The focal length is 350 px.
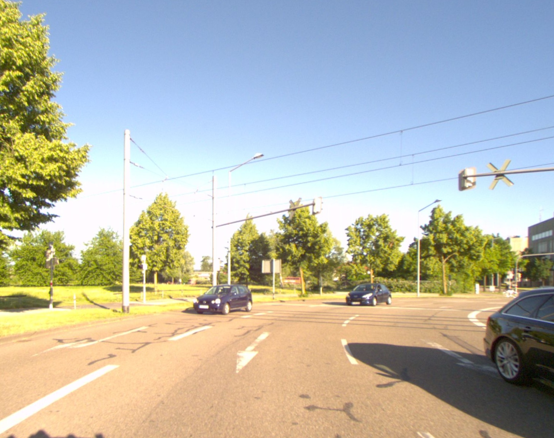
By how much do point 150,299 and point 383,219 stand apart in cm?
2616

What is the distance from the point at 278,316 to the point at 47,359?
1162 centimetres

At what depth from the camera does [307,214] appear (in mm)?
36064

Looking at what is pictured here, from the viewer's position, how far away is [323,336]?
10.4 m

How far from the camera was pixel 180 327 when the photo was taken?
12.1 metres

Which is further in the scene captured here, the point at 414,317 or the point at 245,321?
the point at 414,317

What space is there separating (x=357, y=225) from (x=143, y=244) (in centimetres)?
2505

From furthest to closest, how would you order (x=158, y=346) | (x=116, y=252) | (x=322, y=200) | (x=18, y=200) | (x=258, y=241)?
(x=116, y=252)
(x=258, y=241)
(x=322, y=200)
(x=18, y=200)
(x=158, y=346)

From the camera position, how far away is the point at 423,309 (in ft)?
72.4

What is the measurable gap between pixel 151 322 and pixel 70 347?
5303 mm

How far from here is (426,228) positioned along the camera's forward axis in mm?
47803

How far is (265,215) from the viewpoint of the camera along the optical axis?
21.8 m

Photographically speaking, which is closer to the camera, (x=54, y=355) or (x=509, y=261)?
(x=54, y=355)

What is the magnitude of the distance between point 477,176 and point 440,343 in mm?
10221

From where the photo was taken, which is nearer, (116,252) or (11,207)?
(11,207)

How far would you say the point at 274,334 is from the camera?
10.8 metres

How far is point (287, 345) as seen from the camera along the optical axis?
8.93 m

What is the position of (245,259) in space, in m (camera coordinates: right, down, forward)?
(-3.56, 4.42, 38.42)

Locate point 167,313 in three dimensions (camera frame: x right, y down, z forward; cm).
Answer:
(-576, 487, 1728)

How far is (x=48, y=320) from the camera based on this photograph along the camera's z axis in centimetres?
1215

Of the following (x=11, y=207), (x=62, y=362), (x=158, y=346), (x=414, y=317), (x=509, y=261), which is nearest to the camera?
(x=62, y=362)

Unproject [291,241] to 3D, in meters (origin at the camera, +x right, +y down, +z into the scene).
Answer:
(1.19, 2.30, 36.20)

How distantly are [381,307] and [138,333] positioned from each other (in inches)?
674
